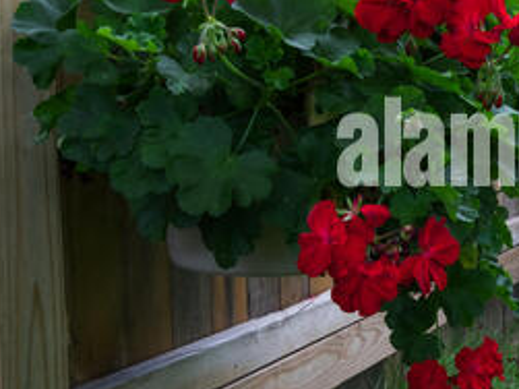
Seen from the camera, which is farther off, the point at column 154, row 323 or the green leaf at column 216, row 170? the point at column 154, row 323
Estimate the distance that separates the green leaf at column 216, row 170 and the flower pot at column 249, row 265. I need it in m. about 0.20 metres
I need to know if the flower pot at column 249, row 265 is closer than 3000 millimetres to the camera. yes
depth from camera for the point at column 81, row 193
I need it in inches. about 75 inches
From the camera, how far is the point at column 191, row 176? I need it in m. about 1.55 metres
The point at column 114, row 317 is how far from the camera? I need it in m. about 1.97 metres
